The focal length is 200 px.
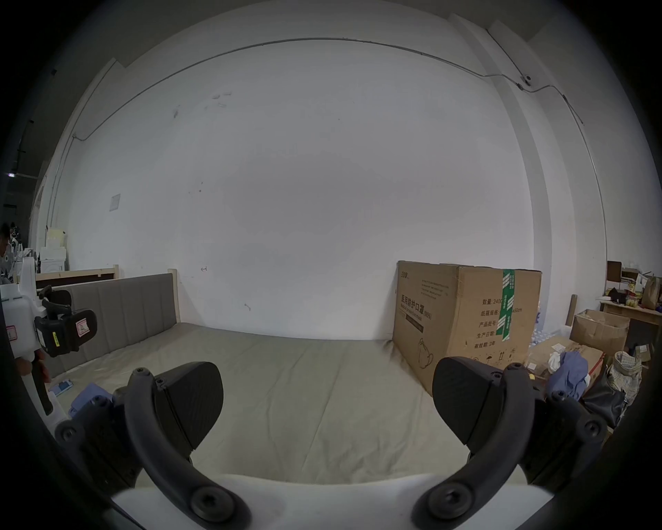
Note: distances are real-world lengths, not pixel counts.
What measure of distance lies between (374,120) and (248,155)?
0.908 metres

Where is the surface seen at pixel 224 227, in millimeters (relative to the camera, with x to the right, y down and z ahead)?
(-684, -245, 1131)

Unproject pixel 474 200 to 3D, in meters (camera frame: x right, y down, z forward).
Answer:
(1.049, -0.472, 1.137)

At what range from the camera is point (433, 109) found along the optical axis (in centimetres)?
110.3

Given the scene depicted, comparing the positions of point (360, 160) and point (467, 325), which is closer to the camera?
point (467, 325)

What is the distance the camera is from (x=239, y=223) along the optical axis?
44.55 inches

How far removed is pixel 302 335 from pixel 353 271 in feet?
1.648

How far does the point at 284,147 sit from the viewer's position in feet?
3.659

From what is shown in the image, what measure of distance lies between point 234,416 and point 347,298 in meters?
0.865

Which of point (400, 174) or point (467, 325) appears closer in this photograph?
point (467, 325)

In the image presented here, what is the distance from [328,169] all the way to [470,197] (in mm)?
1038

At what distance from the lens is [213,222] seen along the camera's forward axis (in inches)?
44.42

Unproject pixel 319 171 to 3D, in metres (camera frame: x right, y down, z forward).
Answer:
(-0.075, -0.581, 1.125)

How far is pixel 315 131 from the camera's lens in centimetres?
111.3

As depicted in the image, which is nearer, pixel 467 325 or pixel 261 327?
pixel 467 325

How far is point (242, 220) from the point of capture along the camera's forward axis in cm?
113.1

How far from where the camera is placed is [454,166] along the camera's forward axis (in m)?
1.125

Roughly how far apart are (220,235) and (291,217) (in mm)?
483

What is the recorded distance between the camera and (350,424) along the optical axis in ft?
1.516

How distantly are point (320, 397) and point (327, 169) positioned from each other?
118.6 cm

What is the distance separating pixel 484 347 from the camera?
544 millimetres
